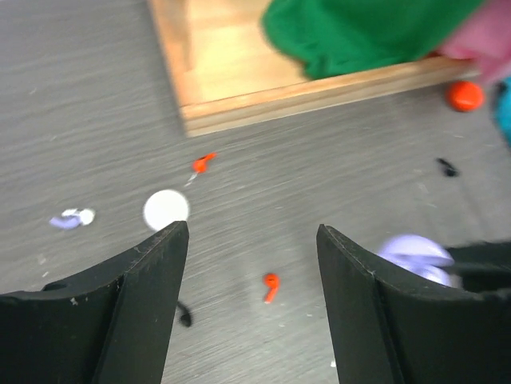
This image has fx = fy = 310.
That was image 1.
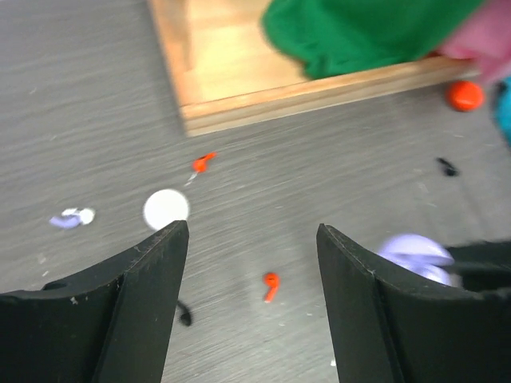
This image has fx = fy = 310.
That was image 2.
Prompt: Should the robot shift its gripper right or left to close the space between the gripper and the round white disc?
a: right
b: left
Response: b: left

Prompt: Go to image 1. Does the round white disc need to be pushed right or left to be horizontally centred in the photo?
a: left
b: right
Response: b: right

